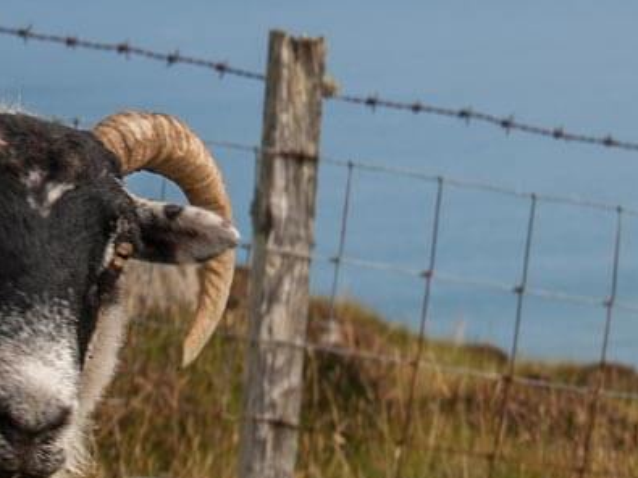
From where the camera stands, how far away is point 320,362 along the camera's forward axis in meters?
11.4

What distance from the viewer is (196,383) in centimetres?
1034

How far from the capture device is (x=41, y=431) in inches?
158

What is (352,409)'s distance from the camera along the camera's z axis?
10809 mm

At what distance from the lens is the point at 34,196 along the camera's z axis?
4271 mm

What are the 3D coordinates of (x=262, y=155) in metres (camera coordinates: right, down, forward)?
(-0.17, -0.25, 7.77)

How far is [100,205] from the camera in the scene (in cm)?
438

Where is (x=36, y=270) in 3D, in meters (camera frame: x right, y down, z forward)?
(-0.47, 0.05, 4.16)

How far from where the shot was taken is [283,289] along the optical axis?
775 centimetres

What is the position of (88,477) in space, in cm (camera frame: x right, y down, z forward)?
(-80, 83, 869)

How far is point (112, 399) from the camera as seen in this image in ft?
31.9

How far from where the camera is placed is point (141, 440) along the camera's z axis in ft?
31.4
